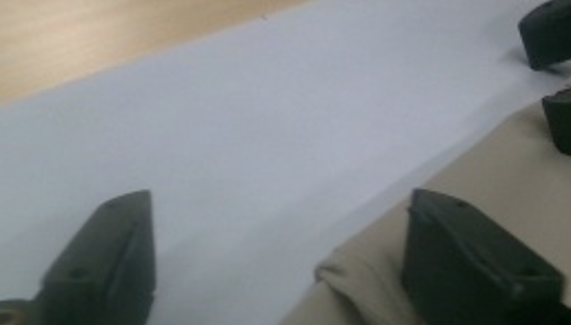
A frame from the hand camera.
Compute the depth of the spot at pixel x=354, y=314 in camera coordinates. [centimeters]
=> 9.4 centimeters
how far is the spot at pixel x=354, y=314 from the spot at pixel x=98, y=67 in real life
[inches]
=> 5.6 inches
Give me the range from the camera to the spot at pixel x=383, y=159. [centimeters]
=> 15.4 centimeters
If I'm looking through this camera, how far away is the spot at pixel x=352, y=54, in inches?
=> 7.3 inches
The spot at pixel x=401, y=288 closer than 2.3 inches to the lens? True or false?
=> False
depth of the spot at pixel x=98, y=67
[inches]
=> 7.3 inches
